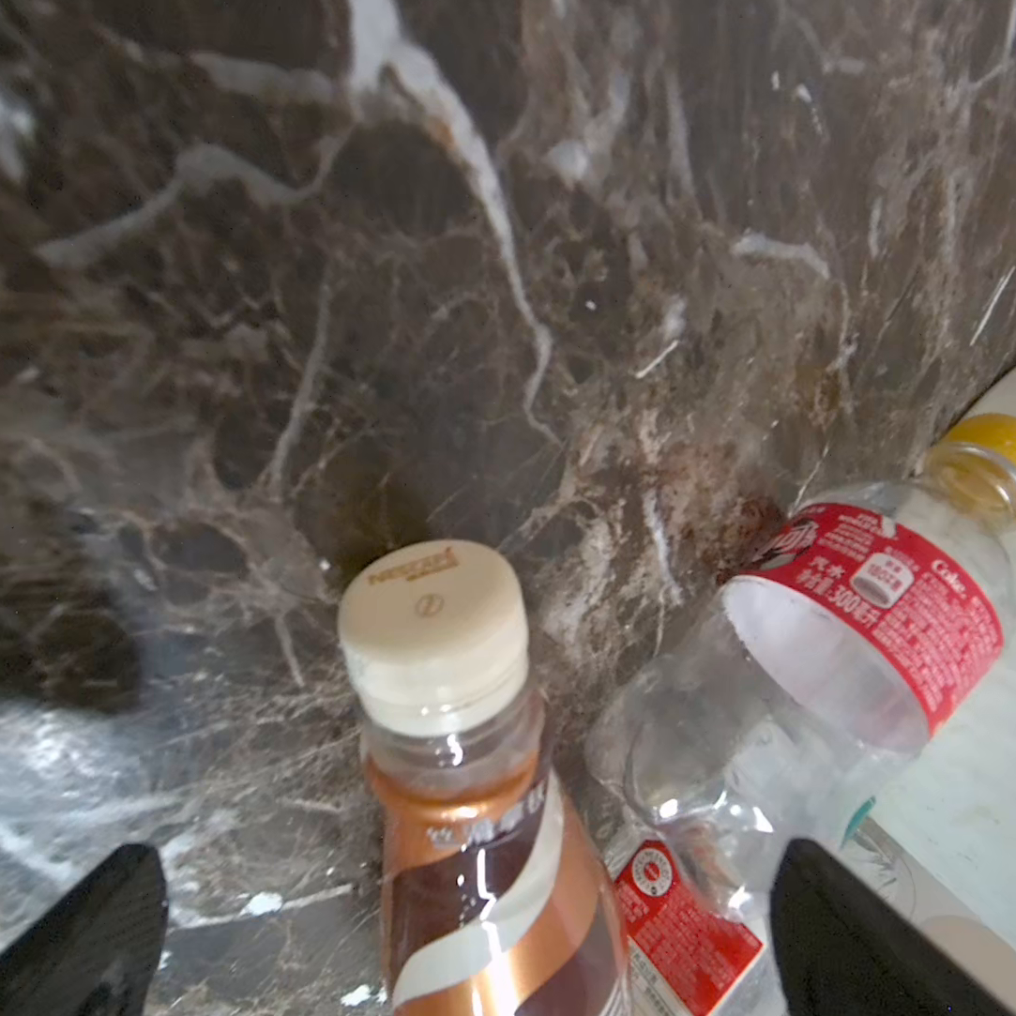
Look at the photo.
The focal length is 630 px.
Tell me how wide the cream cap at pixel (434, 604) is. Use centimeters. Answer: 3.0 centimeters.
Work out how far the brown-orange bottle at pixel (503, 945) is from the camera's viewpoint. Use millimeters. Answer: 118 millimeters.
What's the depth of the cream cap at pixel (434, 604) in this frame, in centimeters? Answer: 10.3 centimeters.
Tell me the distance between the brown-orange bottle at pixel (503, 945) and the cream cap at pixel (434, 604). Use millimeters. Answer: 65 millimeters.
